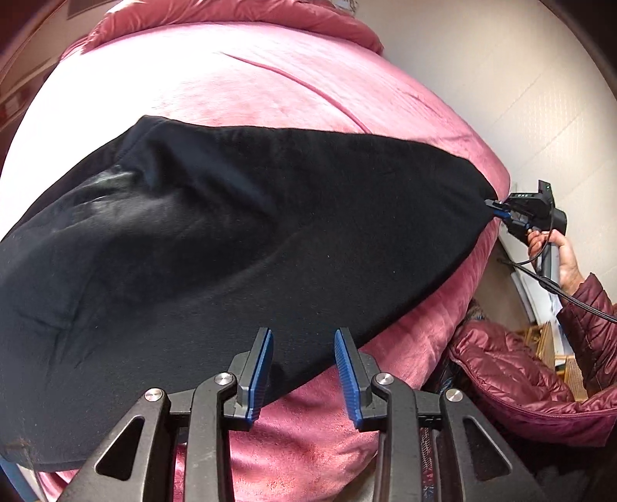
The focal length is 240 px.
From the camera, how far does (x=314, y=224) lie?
20.6cm

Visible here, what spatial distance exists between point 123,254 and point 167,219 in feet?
0.14

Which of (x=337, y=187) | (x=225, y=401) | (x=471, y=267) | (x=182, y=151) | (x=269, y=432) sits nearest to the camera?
(x=225, y=401)

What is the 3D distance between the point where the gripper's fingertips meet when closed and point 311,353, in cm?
3.6

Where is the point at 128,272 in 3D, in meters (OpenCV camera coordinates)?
(-0.124, 0.002, 0.135)

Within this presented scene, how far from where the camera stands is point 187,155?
173 millimetres

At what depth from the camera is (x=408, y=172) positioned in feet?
0.95

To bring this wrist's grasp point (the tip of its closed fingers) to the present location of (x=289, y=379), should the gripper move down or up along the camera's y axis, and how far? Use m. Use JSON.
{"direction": "down", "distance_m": 0.039}

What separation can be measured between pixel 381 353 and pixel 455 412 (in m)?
0.16

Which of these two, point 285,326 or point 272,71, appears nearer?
point 285,326

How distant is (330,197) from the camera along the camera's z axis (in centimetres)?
22.3

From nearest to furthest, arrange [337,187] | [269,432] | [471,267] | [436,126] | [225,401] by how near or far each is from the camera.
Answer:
[225,401]
[269,432]
[337,187]
[471,267]
[436,126]

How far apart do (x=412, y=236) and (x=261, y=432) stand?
24.0 centimetres

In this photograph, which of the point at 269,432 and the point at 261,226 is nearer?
the point at 269,432

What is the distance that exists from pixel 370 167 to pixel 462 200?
0.628 ft

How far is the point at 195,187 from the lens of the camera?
0.581ft

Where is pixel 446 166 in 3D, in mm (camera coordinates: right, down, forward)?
(259, -187, 341)

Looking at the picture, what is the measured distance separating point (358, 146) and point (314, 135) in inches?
2.42

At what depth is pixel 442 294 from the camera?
26.7cm

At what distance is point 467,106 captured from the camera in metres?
1.10

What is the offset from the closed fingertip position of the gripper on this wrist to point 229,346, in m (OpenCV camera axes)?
(-0.048, 0.015, 0.013)

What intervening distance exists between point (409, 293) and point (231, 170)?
19.9 cm

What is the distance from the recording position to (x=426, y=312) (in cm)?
24.7

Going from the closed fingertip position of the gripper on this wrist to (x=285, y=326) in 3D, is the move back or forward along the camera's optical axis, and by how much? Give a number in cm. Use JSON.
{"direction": "forward", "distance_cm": 3.0}

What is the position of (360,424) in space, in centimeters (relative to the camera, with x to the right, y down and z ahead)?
(1.9, 5.2, 6.6)

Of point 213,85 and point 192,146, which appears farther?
point 213,85

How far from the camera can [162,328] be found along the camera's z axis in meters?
0.14
